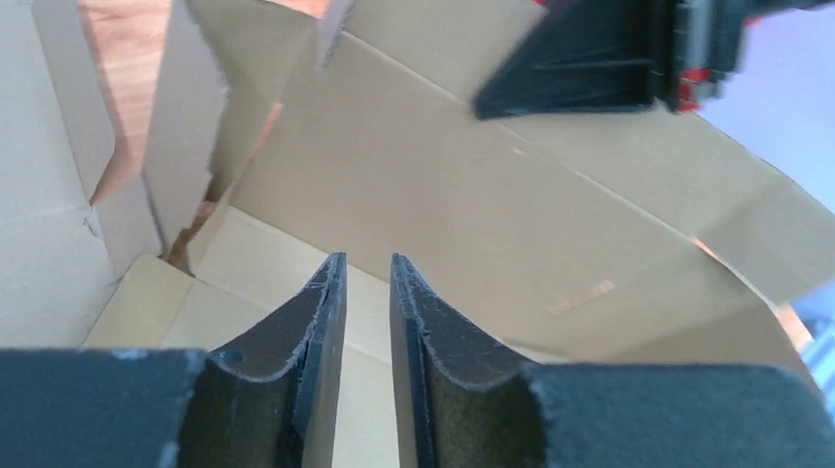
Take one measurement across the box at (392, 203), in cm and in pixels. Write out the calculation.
Physical size ≈ 37.3 cm
Endpoints: (150, 143), (782, 302)
Size in pixels = √((782 − 150)² + (302 − 143)²) = 652 px
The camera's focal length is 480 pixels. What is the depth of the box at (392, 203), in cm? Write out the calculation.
Distance from the camera = focal length × physical size ÷ size in pixels = 480 × 37.3 ÷ 652 = 27.5 cm
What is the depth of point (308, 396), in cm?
7.3
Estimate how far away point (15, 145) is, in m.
0.330
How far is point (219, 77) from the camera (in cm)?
19.5
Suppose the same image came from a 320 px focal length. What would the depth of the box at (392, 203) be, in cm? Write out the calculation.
Distance from the camera = focal length × physical size ÷ size in pixels = 320 × 37.3 ÷ 652 = 18.3 cm
